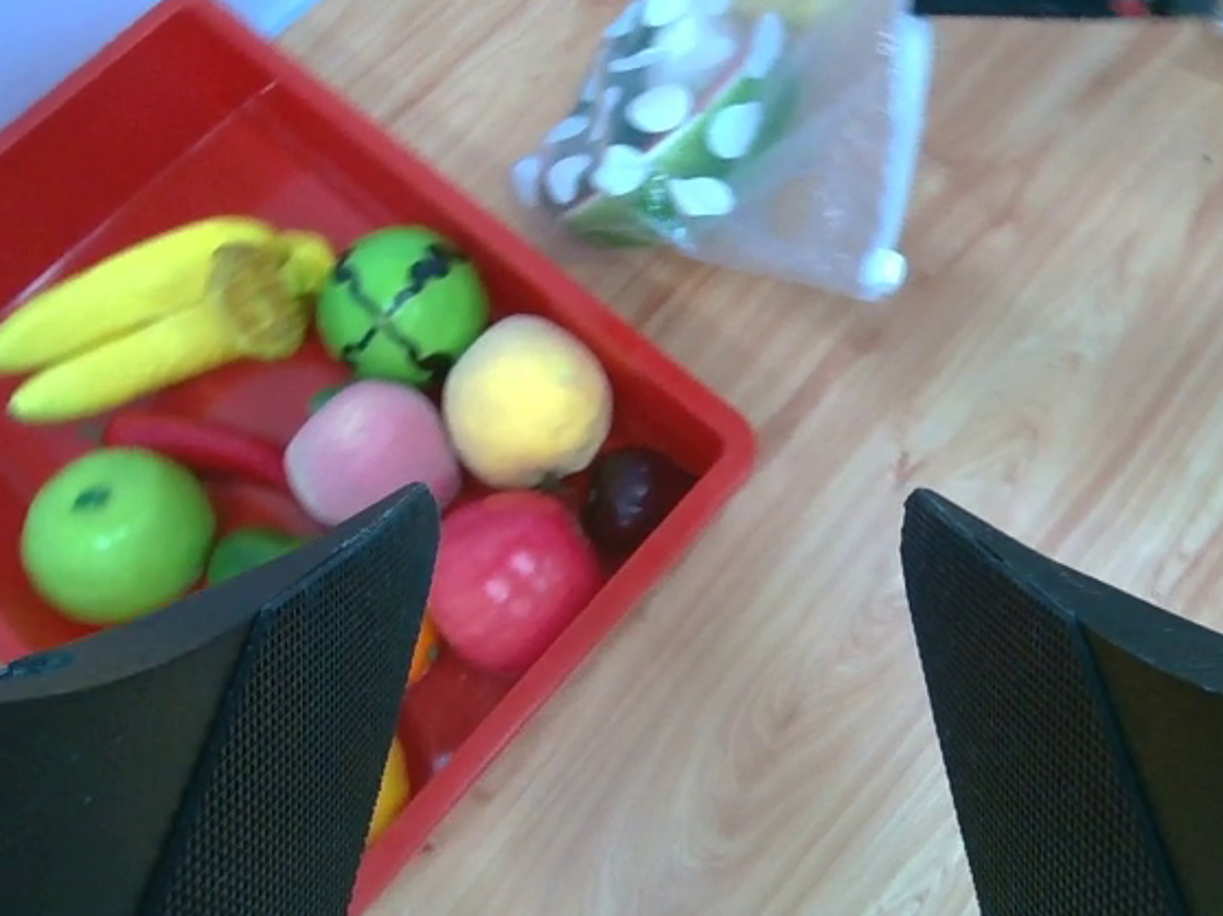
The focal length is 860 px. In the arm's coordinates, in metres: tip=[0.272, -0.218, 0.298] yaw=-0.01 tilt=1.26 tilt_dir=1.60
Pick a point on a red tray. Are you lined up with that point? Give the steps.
Red tray: at (715, 437)
Where the gripper would land if it went straight down: (739, 672)
Error right in the picture ~ -0.005 m
Error up in the picture ~ 0.094 m
Picture right, in the arm's axes = (cos(yaw), sin(yaw)) = (cos(-0.01), sin(-0.01)) = (1.000, -0.010)
Picture up, in the arm's axes = (-sin(yaw), cos(yaw)) = (0.010, 1.000)
Move = error right * picture right + error up * picture up = -0.005 * (1.000, -0.010) + 0.094 * (0.010, 1.000) = (-0.004, 0.094) m
New position = tip + move = (0.272, -0.218) + (-0.004, 0.094) = (0.268, -0.124) m
Length of the move = sqrt((-0.004)**2 + 0.094**2) = 0.094 m
Lined up (within 0.02 m)? 0.094 >= 0.02, so no
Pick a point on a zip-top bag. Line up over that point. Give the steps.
Zip-top bag: at (748, 104)
Where the gripper would land if it went straight down: (739, 672)
Error right in the picture ~ 0.016 m
Error up in the picture ~ 0.234 m
Picture right, in the arm's axes = (cos(yaw), sin(yaw)) = (cos(-0.01), sin(-0.01)) = (1.000, -0.010)
Picture up, in the arm's axes = (-sin(yaw), cos(yaw)) = (0.010, 1.000)
Move = error right * picture right + error up * picture up = 0.016 * (1.000, -0.010) + 0.234 * (0.010, 1.000) = (0.018, 0.234) m
New position = tip + move = (0.272, -0.218) + (0.018, 0.234) = (0.290, 0.016) m
Length of the move = sqrt(0.018**2 + 0.234**2) = 0.235 m
Lined up before the move (within 0.02 m)? 0.235 >= 0.02, so no
